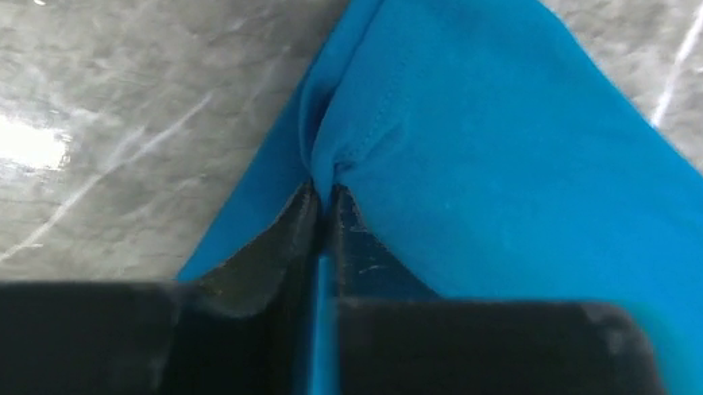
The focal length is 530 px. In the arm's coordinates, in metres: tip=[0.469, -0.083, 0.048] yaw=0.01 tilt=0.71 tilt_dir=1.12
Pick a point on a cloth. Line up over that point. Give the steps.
Cloth: at (499, 116)
Going straight down, the gripper lands at: (306, 171)
Offset right in the image ≈ 0.069 m
Offset up in the image ≈ 0.013 m
Image right, in the arm's axes = (cos(yaw), sin(yaw)) = (cos(0.01), sin(0.01)) = (1.000, 0.010)
Image up, in the arm's axes = (-sin(yaw), cos(yaw)) = (-0.010, 1.000)
Move = offset right × image right + offset up × image up = 0.069 × (1.000, 0.010) + 0.013 × (-0.010, 1.000) = (0.069, 0.014) m
New position = tip + move = (0.469, -0.083) + (0.069, 0.014) = (0.538, -0.069) m
Distance to move = √(0.069² + 0.014²) = 0.070 m
Already lined up (within 0.02 m)? 0.070 ≥ 0.02, so no
